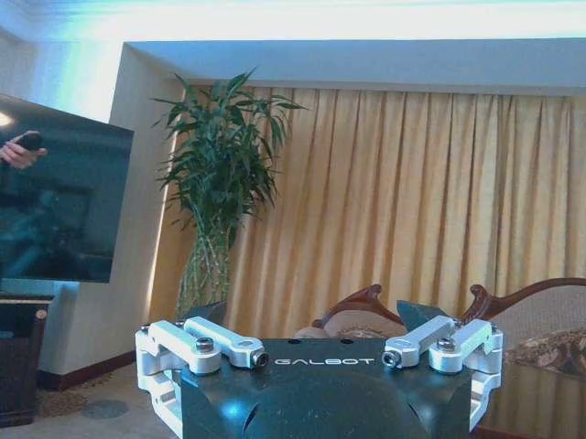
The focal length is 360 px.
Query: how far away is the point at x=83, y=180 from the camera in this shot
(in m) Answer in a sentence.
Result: In camera coordinates, the point at x=83, y=180 has a depth of 2.055 m.
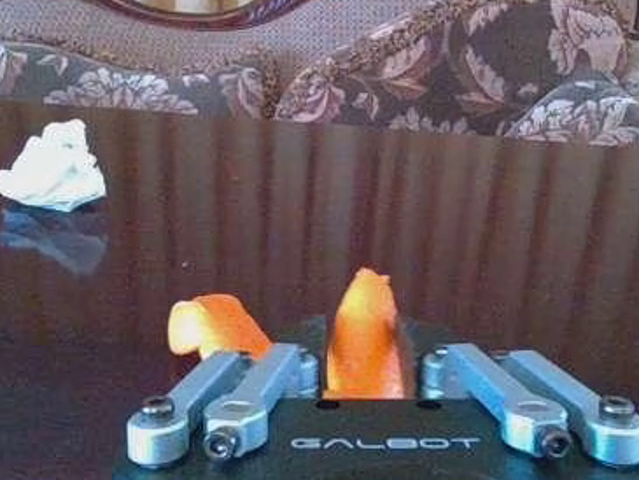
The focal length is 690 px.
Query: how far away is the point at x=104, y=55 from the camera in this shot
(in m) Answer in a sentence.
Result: In camera coordinates, the point at x=104, y=55 has a depth of 1.502 m.
